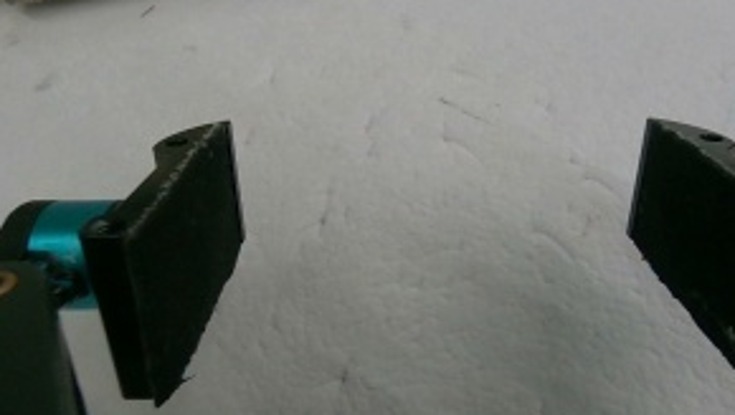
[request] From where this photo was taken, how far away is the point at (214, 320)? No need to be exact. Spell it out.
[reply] One hundred ten millimetres
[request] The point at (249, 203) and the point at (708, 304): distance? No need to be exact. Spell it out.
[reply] Eighty-eight millimetres
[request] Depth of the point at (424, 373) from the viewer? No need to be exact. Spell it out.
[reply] One hundred four millimetres
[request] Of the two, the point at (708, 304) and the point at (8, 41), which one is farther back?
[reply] The point at (8, 41)
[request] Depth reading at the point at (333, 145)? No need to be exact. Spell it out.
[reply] One hundred twenty-eight millimetres
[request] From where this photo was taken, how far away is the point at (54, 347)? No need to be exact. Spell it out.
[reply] Fifty-three millimetres
